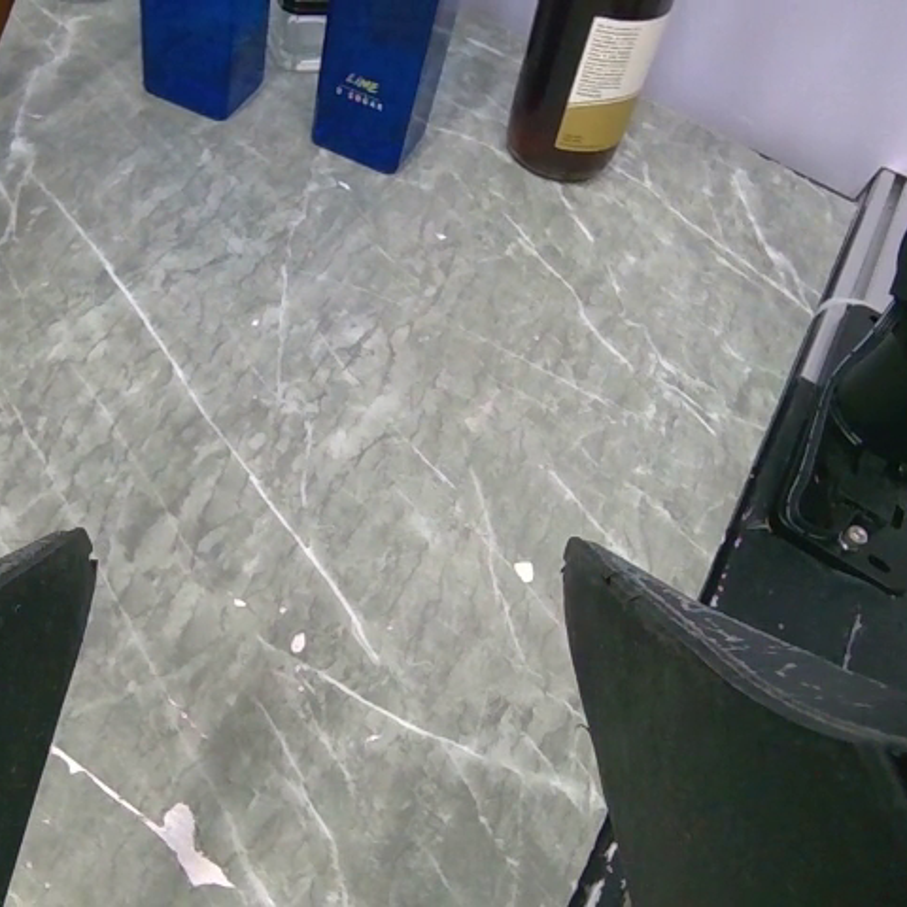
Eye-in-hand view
[request] If the jaws kept going straight ahead, would they pass within 2 inches of the blue bottle seen at <212, 65>?
[reply] nope
[request] How far away from the fingertips is the brown bottle seen at <592, 38>? Use inches.
[reply] approx. 16.7 inches
[request] what's the forward distance to the blue bottle seen at <212, 65> from the fingertips along the gripper's axis
Use inches.
[reply] approx. 15.9 inches
